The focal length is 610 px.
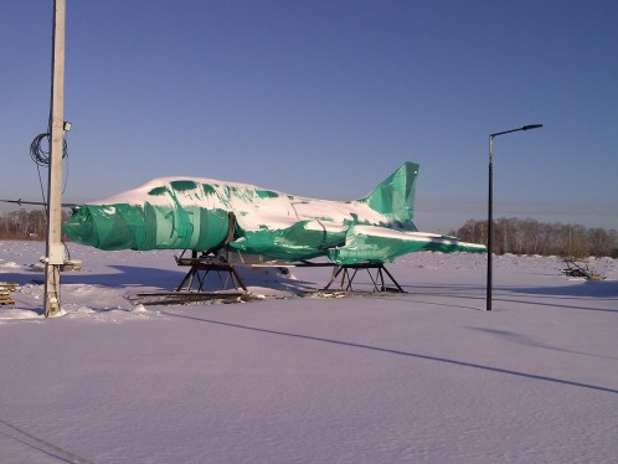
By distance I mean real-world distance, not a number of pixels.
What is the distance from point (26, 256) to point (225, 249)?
43749mm

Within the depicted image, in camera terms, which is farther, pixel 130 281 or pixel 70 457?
pixel 130 281

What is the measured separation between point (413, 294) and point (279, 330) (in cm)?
1215

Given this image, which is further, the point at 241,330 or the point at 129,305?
the point at 129,305

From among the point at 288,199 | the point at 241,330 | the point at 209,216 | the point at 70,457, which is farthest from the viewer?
the point at 288,199

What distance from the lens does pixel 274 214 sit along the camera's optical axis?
68.9 ft

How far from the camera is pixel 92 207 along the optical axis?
16295 mm

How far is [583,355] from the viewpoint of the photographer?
34.8ft

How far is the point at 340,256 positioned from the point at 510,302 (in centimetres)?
621

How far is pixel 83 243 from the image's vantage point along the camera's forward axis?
16.8 metres

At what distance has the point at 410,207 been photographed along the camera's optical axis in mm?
27762

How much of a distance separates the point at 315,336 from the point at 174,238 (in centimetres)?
717

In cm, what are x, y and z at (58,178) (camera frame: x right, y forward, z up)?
(-638, 1552, 138)

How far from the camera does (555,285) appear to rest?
1228 inches

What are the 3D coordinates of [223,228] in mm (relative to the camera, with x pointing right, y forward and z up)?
(-2695, 19297, 97)

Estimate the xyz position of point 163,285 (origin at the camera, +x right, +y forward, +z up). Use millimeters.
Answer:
(-6487, 27085, -2403)

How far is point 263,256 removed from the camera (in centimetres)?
2133

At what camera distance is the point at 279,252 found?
21.0 metres

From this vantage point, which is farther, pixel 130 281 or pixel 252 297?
pixel 130 281

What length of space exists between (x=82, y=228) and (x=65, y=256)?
2.77 feet

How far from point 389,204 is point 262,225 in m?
8.44

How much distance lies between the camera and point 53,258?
601 inches

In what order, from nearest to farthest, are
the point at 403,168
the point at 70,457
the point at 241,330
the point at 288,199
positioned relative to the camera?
the point at 70,457 < the point at 241,330 < the point at 288,199 < the point at 403,168
